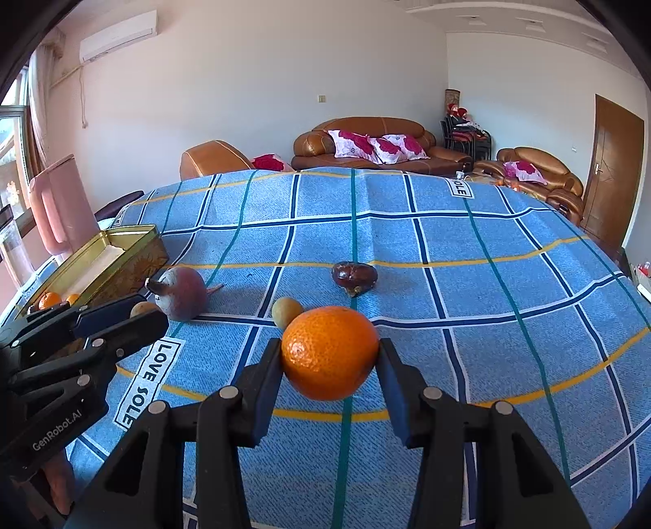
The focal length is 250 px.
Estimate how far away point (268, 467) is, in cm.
10.8
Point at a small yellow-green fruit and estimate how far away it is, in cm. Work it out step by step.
Position in the image: (285, 309)
Endpoints: (274, 321), (295, 300)
Span in the image = √((295 − 274)² + (321 − 300)²) = 30 px
True span ≈ 2.3 cm
Depth = focal length × true span / span in the image = 250 × 2.3 / 30 = 19.2 cm
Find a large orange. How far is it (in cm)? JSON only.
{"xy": [328, 344], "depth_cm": 9.5}
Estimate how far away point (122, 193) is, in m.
1.655
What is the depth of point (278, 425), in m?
0.129
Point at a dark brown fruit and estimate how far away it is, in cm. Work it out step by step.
Position in the image: (356, 278)
Endpoints: (340, 262), (369, 289)
Span in the image = √((369 − 340)² + (289 − 262)²) = 40 px
True span ≈ 3.4 cm
Depth = focal length × true span / span in the image = 250 × 3.4 / 40 = 21.2 cm
